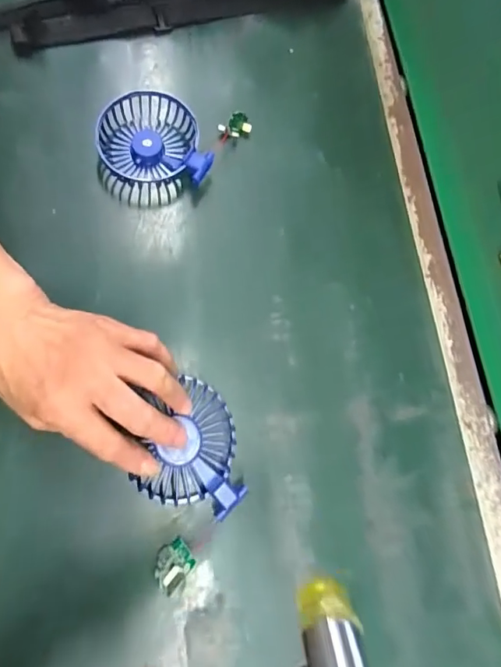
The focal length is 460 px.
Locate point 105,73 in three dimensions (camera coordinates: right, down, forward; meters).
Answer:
(-0.143, -0.260, 0.395)

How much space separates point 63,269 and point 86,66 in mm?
209

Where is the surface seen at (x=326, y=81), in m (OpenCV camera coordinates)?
(0.072, -0.243, 0.413)

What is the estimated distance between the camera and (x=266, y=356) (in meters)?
0.396

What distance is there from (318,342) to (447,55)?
0.752 meters

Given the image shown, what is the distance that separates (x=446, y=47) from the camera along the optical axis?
0.821 meters

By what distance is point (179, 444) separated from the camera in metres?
0.331

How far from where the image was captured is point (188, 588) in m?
0.369

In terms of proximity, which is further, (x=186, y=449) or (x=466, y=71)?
(x=466, y=71)

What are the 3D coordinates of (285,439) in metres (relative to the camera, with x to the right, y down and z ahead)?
(0.021, 0.073, 0.389)

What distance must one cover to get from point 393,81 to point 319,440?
1.166 feet

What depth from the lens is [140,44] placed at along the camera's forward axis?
0.397 metres

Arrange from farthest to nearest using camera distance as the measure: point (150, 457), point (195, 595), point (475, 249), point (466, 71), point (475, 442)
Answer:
point (475, 249), point (466, 71), point (475, 442), point (195, 595), point (150, 457)

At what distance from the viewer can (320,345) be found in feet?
1.321

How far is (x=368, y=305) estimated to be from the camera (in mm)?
413

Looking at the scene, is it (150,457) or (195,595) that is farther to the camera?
(195,595)

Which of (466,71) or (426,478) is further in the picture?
(466,71)

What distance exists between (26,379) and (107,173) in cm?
20.1

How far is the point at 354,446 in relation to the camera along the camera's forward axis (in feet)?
1.295

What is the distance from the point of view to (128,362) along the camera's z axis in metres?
0.297

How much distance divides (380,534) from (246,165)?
308 mm

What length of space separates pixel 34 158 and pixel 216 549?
0.355 m

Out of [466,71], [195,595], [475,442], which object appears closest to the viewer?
[195,595]
